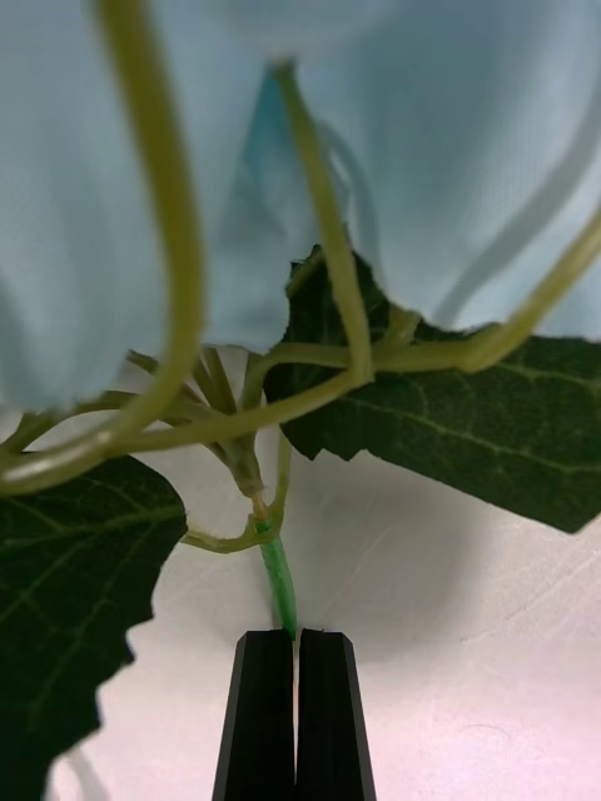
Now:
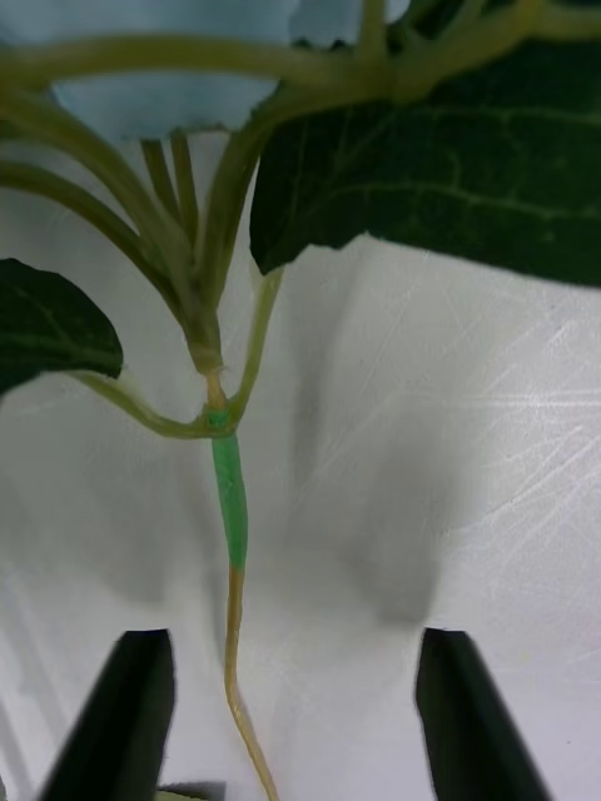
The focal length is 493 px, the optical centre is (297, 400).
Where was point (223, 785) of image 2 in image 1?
out of view
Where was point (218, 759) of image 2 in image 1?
out of view
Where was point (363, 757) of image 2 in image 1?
out of view
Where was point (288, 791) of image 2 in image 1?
out of view
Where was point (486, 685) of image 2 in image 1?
on the gripper
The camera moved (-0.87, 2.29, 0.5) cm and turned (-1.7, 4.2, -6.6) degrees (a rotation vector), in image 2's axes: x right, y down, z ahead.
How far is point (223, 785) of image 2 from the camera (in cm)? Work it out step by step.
Match in image 1: out of view, so can't triangulate
Depth ≈ 15.0 cm
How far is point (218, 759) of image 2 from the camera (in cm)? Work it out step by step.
Match in image 1: out of view, so can't triangulate
Depth ≈ 14.4 cm
